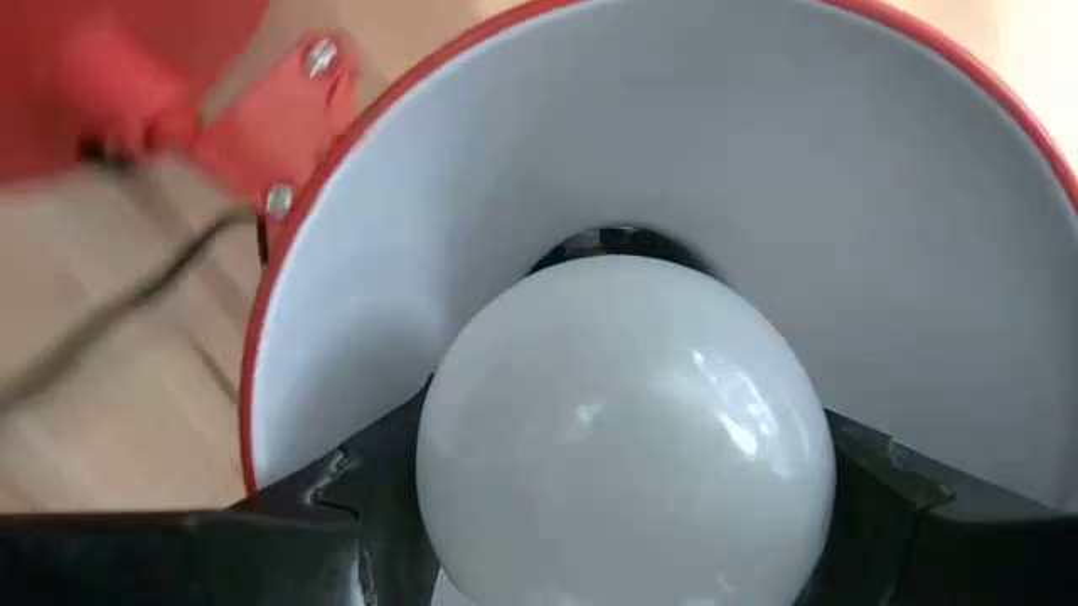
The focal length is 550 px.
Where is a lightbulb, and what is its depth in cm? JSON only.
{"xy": [627, 428], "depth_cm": 6.8}
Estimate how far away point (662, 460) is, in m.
0.068
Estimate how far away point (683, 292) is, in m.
0.075
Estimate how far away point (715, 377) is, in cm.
6.9
